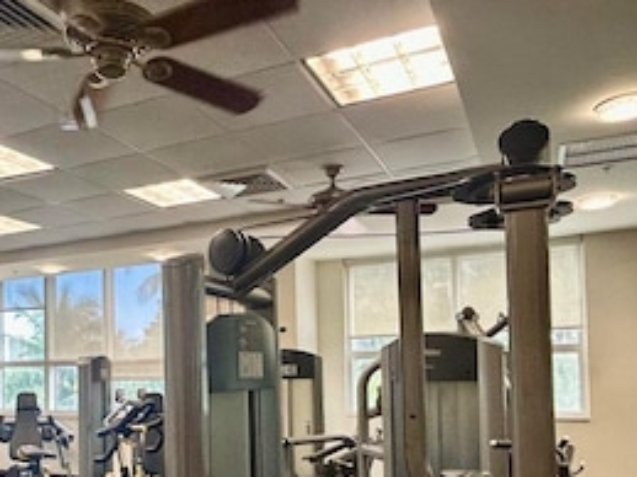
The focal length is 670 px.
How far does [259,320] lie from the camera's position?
93.9 inches

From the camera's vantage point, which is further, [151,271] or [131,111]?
[151,271]

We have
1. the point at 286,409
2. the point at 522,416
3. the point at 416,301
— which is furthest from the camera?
the point at 286,409

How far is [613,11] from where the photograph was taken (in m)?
2.84

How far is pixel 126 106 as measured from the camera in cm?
364

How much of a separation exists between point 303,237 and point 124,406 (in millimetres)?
2938

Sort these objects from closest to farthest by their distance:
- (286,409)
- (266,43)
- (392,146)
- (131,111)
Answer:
1. (266,43)
2. (131,111)
3. (392,146)
4. (286,409)

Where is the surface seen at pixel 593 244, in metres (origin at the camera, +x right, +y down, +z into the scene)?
(2.47, 0.15, 6.87)

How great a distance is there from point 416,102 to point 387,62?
0.46 m

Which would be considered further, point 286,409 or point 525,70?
point 286,409

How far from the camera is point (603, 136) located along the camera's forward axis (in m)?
4.22

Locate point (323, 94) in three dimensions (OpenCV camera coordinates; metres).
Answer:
(-0.02, -0.70, 3.68)

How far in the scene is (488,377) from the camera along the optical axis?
3.86 meters

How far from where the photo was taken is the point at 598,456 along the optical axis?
21.3 feet

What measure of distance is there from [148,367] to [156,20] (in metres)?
6.06

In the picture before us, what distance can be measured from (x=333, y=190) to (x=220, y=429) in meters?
2.98

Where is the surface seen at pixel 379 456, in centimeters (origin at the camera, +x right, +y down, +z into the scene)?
(37, 140, 419)

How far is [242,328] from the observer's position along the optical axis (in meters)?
2.24

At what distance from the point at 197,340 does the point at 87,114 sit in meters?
1.37

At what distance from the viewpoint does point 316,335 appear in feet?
24.5

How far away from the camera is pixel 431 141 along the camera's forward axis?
4522 millimetres

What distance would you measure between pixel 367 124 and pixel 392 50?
2.74ft

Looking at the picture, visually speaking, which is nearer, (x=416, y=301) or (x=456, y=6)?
(x=416, y=301)
